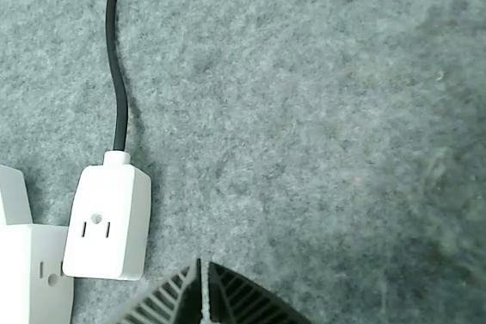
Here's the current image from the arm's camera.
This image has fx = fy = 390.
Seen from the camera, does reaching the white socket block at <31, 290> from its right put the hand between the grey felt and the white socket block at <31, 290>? Yes
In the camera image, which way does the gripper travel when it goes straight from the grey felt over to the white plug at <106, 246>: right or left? Left
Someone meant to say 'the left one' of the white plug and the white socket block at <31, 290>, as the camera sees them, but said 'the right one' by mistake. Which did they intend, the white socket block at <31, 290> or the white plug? The white socket block
